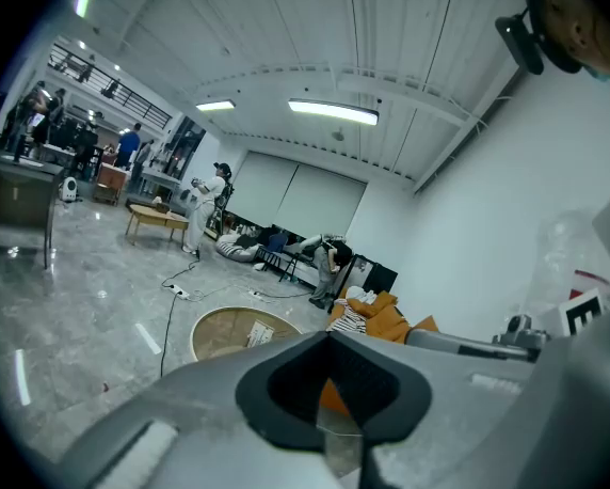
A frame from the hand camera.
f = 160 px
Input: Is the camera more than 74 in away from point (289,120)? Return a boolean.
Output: True
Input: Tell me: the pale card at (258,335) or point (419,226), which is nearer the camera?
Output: The pale card at (258,335).
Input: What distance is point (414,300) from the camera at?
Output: 127.1 cm.
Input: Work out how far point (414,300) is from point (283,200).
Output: 317.6 cm.
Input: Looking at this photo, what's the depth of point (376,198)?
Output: 274.0 cm.
